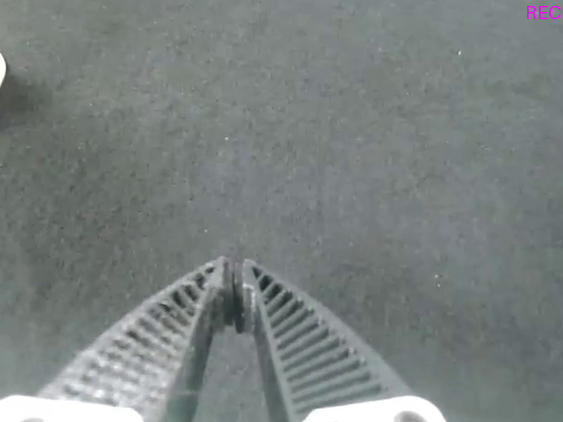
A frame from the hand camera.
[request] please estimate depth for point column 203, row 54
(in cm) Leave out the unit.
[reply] 21.4
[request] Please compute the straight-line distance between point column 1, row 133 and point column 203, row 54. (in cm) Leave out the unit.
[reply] 9.7
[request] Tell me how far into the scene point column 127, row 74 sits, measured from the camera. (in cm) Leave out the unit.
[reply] 21.3
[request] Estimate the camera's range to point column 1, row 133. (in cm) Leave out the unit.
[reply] 20.4
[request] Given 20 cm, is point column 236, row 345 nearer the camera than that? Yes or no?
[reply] yes
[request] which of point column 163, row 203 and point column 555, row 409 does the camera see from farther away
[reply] point column 163, row 203
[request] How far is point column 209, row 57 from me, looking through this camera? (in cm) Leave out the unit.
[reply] 21.3
